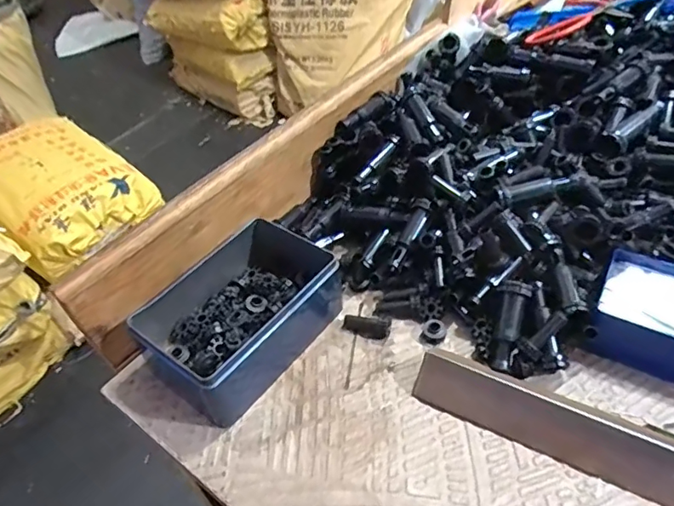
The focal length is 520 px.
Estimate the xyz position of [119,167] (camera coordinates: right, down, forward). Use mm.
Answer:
(-582, -229, 1396)

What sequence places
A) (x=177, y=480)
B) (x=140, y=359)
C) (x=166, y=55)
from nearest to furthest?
1. (x=140, y=359)
2. (x=177, y=480)
3. (x=166, y=55)

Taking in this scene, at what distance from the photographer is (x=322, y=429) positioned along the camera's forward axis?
381 mm

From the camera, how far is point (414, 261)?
1.533ft

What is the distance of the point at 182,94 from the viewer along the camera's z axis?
228.4 centimetres

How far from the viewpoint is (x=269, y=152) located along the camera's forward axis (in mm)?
481

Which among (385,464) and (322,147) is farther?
(322,147)

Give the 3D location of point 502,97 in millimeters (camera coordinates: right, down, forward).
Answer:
(191, -179, 604)

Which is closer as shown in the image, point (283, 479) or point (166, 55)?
point (283, 479)

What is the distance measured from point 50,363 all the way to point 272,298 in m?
1.152

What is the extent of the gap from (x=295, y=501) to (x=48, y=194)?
4.020ft

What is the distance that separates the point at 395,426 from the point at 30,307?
1108 millimetres

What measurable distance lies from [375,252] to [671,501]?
0.278 metres

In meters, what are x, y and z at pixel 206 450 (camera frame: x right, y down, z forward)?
(-0.094, 0.141, 0.374)

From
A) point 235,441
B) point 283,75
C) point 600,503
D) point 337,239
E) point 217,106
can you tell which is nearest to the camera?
point 600,503

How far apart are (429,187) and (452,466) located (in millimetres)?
242

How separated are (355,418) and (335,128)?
0.978ft

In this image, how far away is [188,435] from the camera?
38.6 cm

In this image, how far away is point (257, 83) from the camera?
6.912ft

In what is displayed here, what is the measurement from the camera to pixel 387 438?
14.64 inches

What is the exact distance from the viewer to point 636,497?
33.3 centimetres

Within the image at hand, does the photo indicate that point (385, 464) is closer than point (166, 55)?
Yes

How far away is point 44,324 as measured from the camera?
4.336 ft
